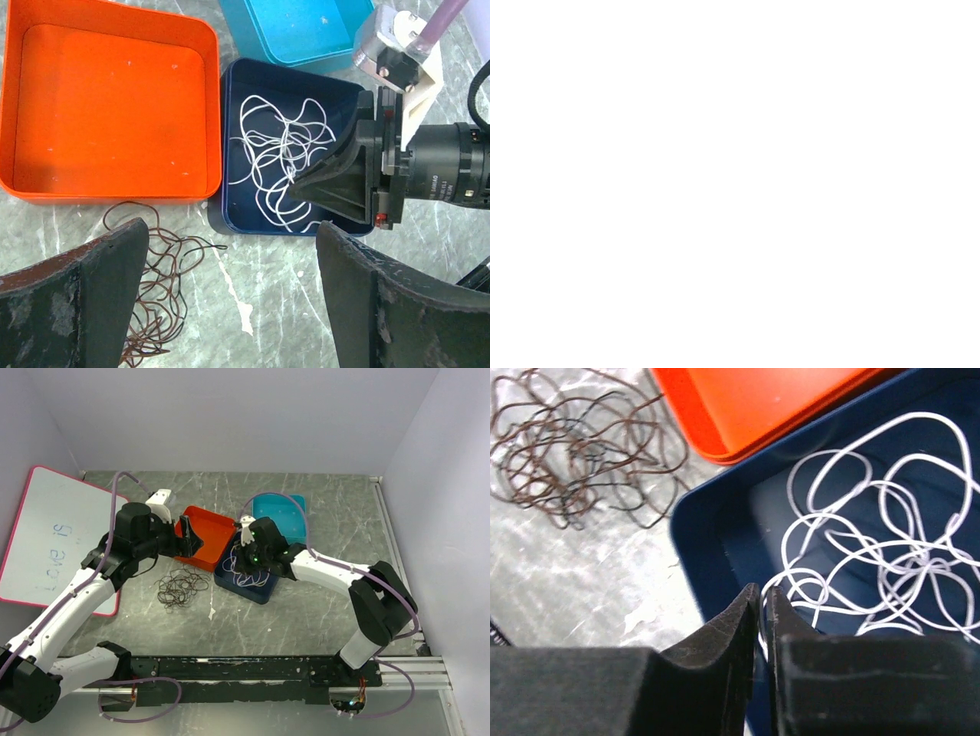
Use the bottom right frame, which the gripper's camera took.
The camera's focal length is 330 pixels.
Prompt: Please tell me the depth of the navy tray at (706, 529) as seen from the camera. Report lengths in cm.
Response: approx. 21.5 cm

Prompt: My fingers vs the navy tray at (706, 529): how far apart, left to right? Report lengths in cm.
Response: 4.0 cm left

